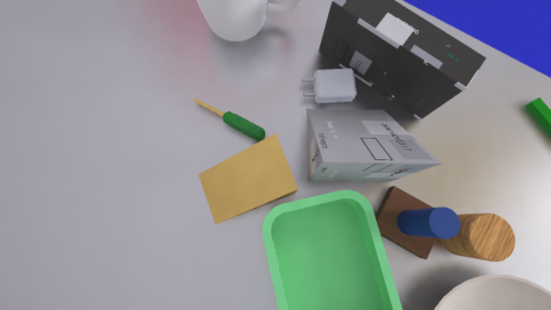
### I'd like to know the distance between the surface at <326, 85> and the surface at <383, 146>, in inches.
4.6

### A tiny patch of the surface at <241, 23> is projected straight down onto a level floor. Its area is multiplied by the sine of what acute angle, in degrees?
5

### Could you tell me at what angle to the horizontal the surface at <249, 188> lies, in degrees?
28

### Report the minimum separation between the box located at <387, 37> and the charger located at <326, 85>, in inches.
0.2

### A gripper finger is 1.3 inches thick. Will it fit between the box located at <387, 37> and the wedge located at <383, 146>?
No

